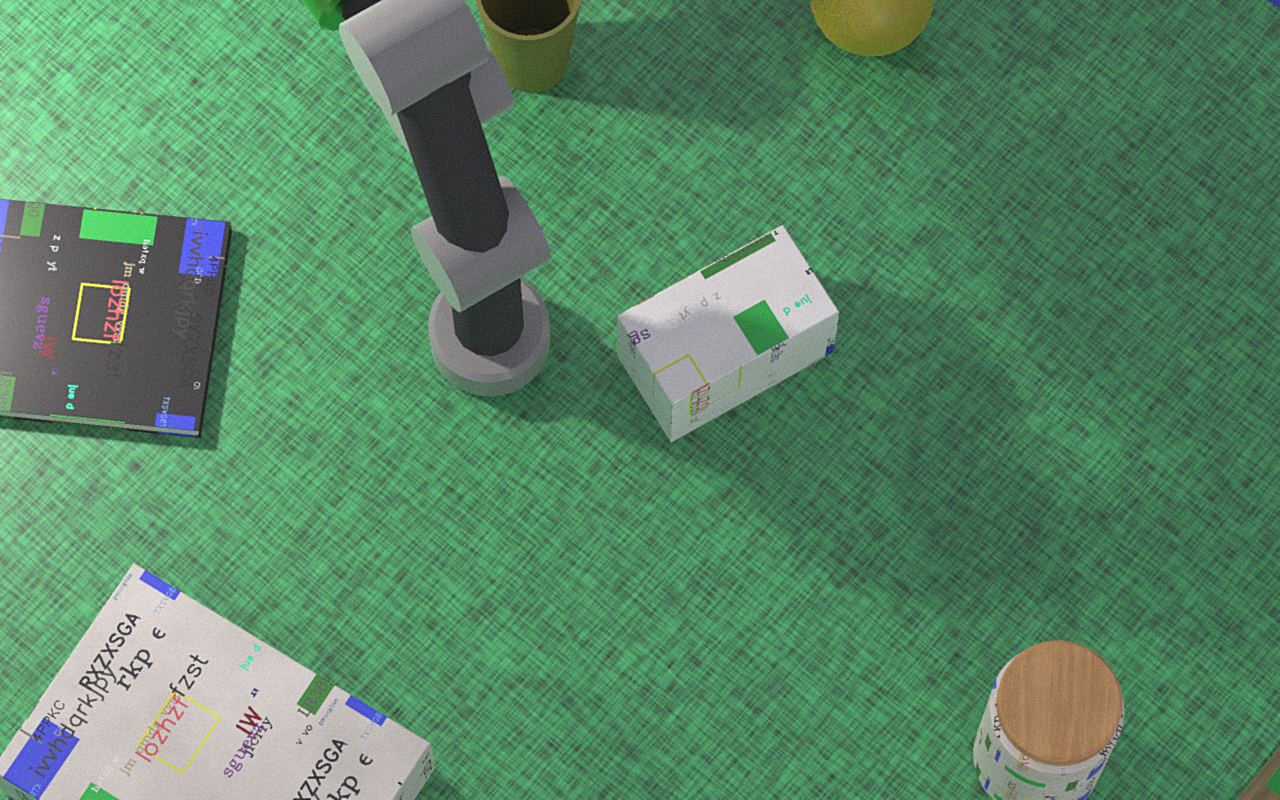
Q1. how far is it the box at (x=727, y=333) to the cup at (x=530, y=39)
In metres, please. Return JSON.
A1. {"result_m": 0.23}

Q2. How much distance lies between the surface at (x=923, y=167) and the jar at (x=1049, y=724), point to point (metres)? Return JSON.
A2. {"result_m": 0.44}

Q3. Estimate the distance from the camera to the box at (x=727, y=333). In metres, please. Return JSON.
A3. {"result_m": 2.41}

